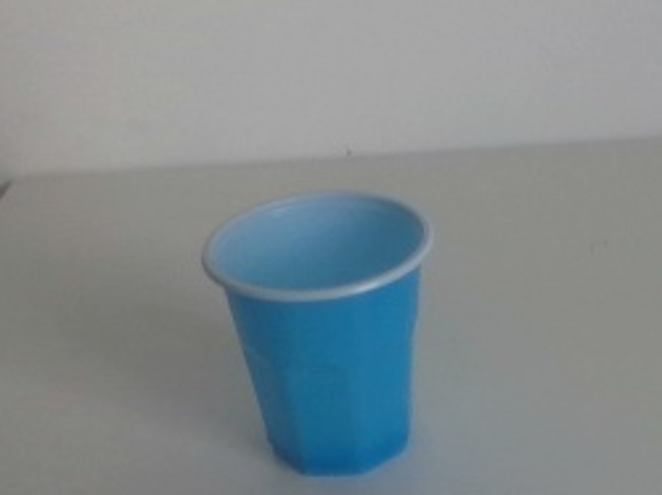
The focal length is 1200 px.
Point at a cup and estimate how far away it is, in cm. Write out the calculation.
Position in the image: (313, 260)
Edge pixels: (317, 194), (317, 472)
Size in the image = 472 - 194 = 278 px
Actual size ≈ 9.5 cm
Depth = focal length · actual size / size in the image = 1200 · 9.5 / 278 = 41.0 cm
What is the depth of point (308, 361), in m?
0.376
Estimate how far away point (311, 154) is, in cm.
65.7
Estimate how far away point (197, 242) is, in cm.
58.0
